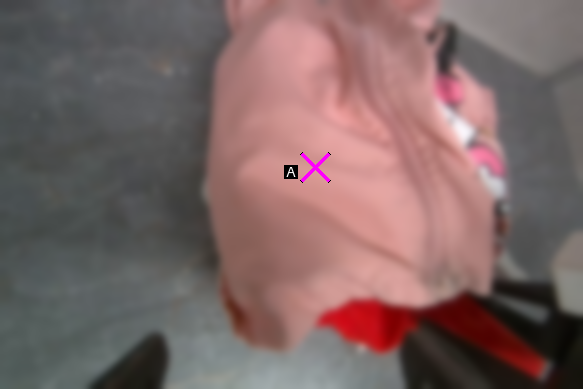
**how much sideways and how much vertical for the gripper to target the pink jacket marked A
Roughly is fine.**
2 centimeters right, then 4 centimeters up

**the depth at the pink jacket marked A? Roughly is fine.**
roughly 16 centimeters

